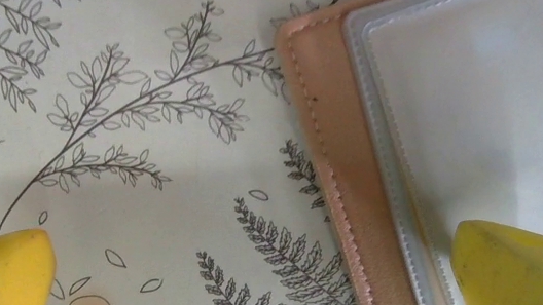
Fingertips: closer than 3cm to the brown card holder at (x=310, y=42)? True or false?
false
